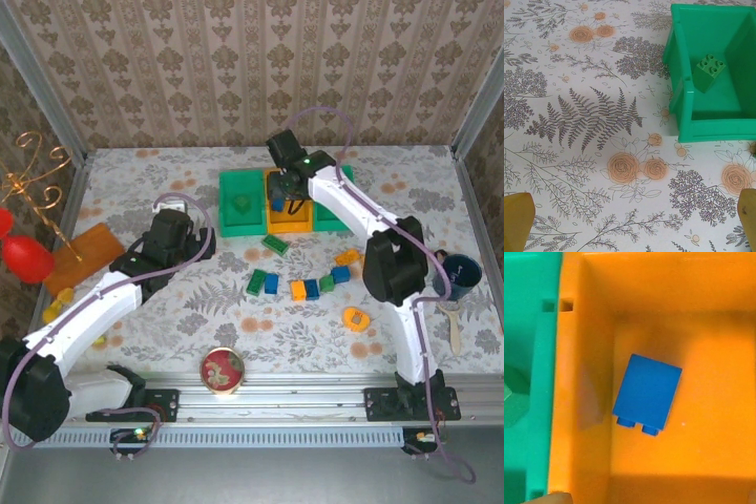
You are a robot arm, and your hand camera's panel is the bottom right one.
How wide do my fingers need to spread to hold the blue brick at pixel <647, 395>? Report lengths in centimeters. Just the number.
3.2

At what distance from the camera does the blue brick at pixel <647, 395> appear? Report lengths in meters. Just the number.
0.185

